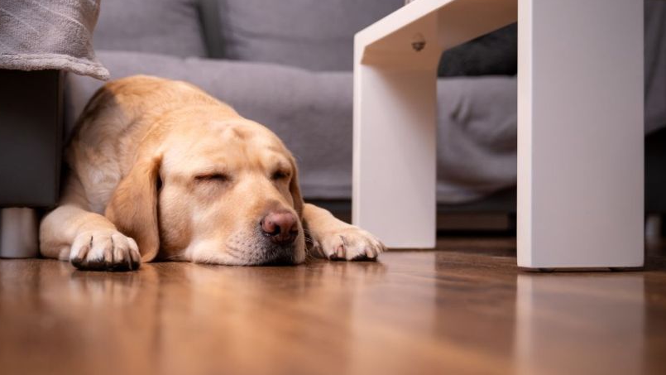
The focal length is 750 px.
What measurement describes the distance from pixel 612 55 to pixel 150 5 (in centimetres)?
297

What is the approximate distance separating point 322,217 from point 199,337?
132 centimetres

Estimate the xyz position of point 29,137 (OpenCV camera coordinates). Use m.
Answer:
(-0.78, -0.13, 1.89)

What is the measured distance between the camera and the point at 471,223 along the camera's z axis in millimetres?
4169

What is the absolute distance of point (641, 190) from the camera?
1614 mm

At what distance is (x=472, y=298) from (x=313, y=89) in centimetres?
207

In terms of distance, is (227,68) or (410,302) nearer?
(410,302)

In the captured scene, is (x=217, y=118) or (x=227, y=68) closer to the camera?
(x=217, y=118)

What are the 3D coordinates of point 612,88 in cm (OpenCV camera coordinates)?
(59, -21, 159)

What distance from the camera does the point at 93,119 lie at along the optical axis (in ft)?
7.05

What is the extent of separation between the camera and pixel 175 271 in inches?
60.8

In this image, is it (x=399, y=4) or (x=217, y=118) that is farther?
(x=399, y=4)

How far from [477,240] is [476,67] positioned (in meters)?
1.19

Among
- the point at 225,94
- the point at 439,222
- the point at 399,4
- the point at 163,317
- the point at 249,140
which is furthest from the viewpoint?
the point at 399,4

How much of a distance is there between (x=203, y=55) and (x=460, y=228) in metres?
1.70

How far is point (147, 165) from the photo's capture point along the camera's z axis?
1841 mm

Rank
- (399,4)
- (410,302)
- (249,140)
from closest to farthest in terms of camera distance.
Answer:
(410,302), (249,140), (399,4)

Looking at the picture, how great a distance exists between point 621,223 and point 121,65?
2.00m

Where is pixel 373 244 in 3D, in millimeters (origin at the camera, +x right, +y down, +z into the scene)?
(102, 144, 1889)

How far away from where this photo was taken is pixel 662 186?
3.51m

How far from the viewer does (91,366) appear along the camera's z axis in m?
0.64

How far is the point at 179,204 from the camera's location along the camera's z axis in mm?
1828

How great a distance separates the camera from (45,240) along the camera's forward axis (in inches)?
75.4
